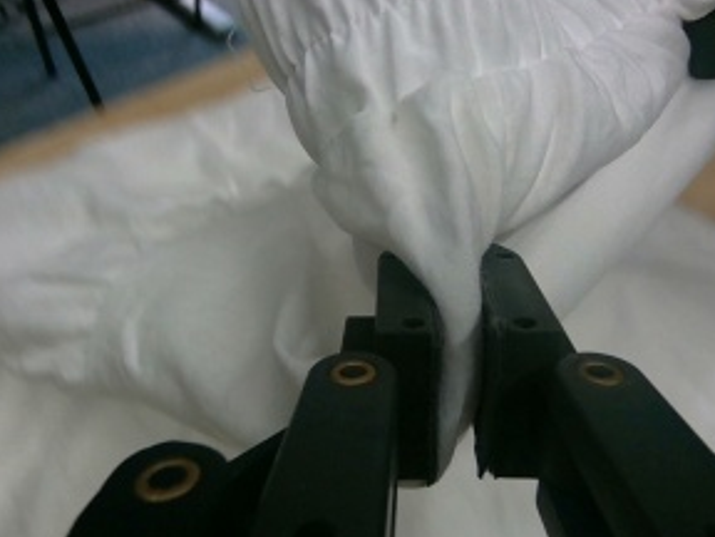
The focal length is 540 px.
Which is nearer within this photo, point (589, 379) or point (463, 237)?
point (589, 379)

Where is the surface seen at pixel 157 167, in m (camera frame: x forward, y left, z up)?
(0.346, 0.124, 0.063)

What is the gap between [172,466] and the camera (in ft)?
0.20

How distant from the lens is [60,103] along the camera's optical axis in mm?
1420

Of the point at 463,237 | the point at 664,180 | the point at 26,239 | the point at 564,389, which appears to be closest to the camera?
the point at 564,389

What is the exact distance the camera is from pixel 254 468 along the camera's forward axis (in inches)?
2.60

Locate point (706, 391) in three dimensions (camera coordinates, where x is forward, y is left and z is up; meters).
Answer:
(0.256, -0.174, -0.061)

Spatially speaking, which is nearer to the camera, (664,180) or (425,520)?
(664,180)

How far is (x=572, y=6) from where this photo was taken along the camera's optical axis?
0.14 meters

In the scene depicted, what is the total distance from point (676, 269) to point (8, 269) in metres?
0.37

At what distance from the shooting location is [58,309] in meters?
0.27

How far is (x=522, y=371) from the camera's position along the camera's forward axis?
0.08 metres

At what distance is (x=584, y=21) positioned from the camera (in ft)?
0.47

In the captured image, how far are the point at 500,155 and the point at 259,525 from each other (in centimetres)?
8.2

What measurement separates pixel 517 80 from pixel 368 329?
7.1cm

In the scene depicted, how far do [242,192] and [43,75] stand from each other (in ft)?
4.80

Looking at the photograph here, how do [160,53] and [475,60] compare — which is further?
[160,53]

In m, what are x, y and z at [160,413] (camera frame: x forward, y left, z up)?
(0.259, 0.092, -0.068)

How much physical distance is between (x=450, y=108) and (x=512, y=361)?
2.06 inches

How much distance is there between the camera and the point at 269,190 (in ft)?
1.12

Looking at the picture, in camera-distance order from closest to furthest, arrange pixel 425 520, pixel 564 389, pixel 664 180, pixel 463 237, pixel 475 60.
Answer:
pixel 564 389 → pixel 463 237 → pixel 475 60 → pixel 664 180 → pixel 425 520

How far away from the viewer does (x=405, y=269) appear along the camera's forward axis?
98mm

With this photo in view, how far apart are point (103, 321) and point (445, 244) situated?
0.23m
